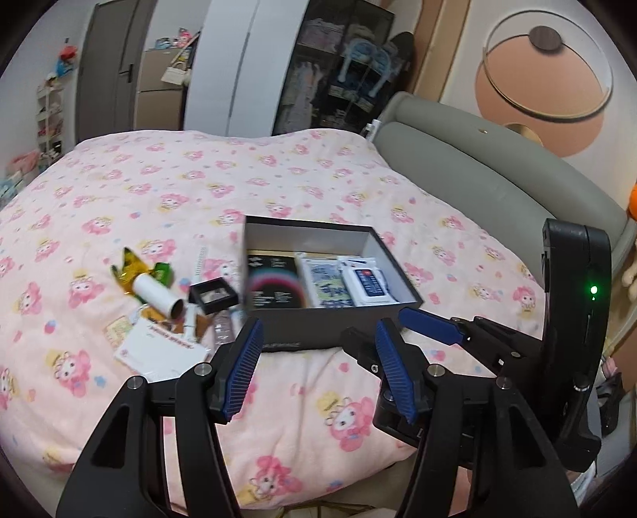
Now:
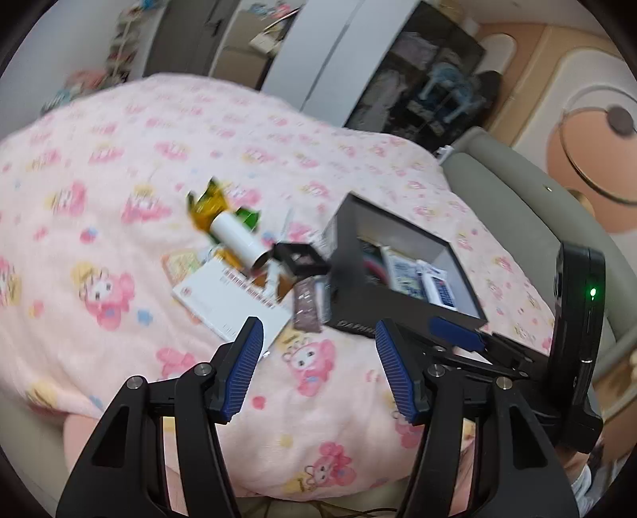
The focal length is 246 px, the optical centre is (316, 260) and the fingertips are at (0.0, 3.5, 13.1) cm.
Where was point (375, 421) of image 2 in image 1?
[307, 431]
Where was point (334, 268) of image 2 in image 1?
[242, 295]
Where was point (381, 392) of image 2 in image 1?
[310, 403]
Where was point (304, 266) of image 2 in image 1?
[213, 303]
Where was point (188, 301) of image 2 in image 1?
[127, 360]
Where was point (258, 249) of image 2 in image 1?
[172, 299]
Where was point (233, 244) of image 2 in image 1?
[152, 301]
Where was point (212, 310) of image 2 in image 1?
[145, 363]
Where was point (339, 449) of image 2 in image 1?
[276, 461]
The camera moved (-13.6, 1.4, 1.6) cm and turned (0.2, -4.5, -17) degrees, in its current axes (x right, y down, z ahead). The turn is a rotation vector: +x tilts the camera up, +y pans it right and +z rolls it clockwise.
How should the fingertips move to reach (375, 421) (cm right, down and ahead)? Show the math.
In image 1: (307, 431)
Lens distortion: too large to triangulate
Depth by eye ≈ 26.3 cm
Right of the camera ≈ 7.7 cm
Down from the camera ≈ 21.1 cm
From the fingertips = (right, down, depth) − fingertips = (7.7, 21.1, 26.3) − (0.0, 3.5, 13.1) = (7.7, 17.6, 13.2) cm
Between the fingers? no
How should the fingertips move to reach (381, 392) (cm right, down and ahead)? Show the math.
In image 1: (310, 403)
Lens distortion: too large to triangulate
Depth by eye ≈ 29.7 cm
Right of the camera ≈ 9.0 cm
Down from the camera ≈ 18.4 cm
From the fingertips = (right, down, depth) − fingertips = (9.0, 18.4, 29.7) − (0.0, 3.5, 13.1) = (9.0, 14.9, 16.6) cm
Between the fingers? no
